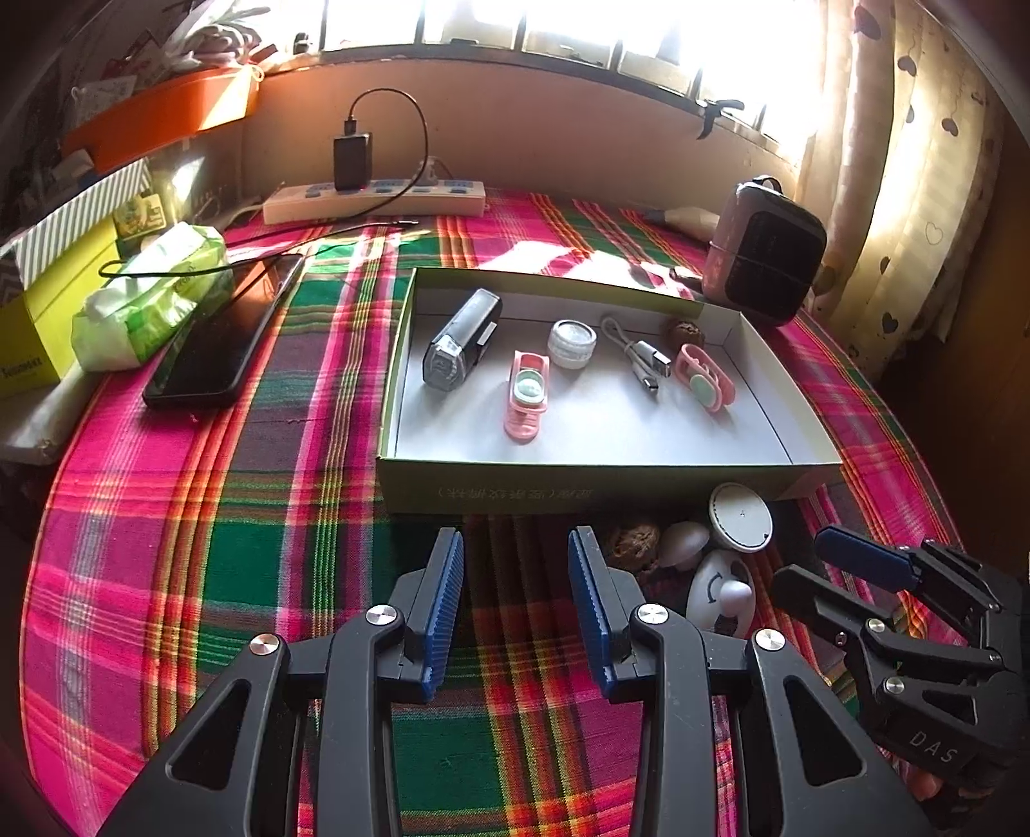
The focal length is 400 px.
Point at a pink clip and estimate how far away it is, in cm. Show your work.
Location: (531, 370)
Opposite edges: (508, 394), (547, 399)
Apparent size = √((547 - 508)² + (399 - 394)²) = 39 px
Real size ≈ 1.8 cm
Distance = focal length · real size / apparent size = 400 · 1.8 / 39 = 18.5 cm
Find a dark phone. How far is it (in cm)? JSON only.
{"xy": [205, 361], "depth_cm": 17.8}
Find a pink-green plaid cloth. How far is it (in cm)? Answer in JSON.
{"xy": [187, 536], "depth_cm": 12.7}
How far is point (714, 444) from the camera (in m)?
0.21
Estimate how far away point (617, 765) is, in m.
0.10
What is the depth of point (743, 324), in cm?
25.6
